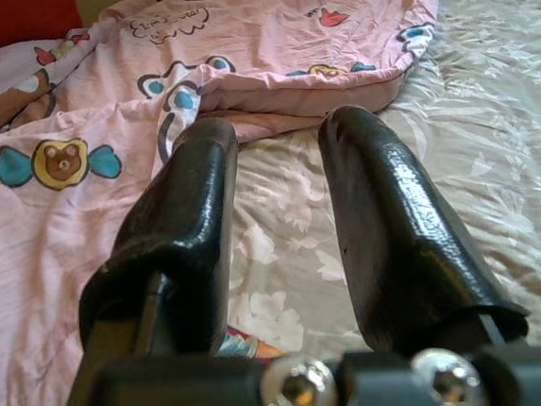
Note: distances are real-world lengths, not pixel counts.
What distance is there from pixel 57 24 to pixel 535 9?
880mm

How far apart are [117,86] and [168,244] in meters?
0.53

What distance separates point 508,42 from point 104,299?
79.0 centimetres

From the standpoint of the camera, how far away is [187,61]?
1.912 feet

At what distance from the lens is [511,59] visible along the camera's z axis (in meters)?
0.61

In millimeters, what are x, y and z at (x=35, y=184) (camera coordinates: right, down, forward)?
(-246, -19, 397)

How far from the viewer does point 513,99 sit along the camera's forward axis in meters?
0.55

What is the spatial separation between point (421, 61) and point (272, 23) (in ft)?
0.86

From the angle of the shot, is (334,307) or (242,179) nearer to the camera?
(334,307)

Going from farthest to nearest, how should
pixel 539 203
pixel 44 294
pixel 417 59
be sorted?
pixel 417 59, pixel 539 203, pixel 44 294

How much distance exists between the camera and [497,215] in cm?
42.4

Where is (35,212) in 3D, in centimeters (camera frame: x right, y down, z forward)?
(-23.9, 1.0, 38.6)

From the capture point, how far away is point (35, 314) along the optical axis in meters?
0.34

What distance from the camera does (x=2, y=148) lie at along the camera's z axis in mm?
399

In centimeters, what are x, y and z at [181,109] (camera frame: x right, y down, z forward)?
(-10.1, -10.6, 42.9)

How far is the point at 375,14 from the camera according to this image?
67.0cm

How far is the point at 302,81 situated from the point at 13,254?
365 mm

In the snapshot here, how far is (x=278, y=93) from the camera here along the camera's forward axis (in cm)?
47.7

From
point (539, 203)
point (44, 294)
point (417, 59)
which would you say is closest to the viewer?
point (44, 294)

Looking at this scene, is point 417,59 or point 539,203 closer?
point 539,203

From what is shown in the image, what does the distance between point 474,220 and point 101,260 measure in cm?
39.1

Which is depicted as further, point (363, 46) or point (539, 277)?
point (363, 46)

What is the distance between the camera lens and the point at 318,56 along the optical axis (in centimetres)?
58.5
